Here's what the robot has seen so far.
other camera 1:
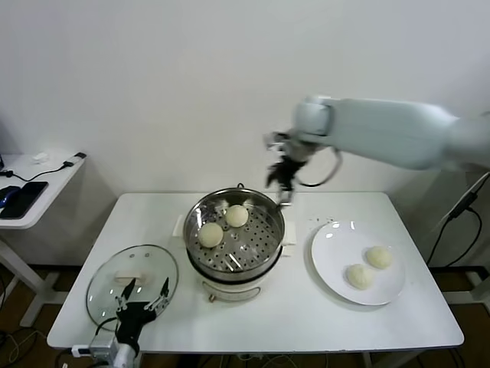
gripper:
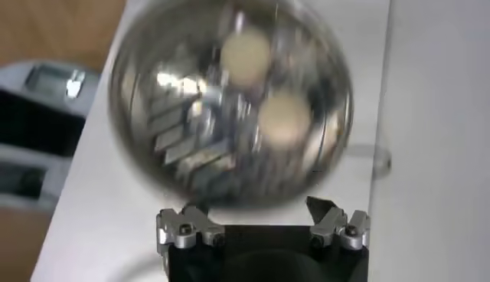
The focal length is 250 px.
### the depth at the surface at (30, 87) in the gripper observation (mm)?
Somewhere near 989 millimeters.

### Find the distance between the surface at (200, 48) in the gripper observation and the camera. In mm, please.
Close to 367 millimeters.

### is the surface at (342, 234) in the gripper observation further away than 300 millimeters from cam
no

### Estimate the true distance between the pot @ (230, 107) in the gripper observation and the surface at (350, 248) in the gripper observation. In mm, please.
approx 263 millimeters

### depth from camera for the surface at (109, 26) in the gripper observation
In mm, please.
Its depth is about 1281 millimeters.

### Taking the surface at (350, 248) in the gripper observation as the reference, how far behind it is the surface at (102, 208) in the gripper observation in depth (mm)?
310 millimeters.

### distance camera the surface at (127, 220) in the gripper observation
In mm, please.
Somewhere near 456 millimeters.

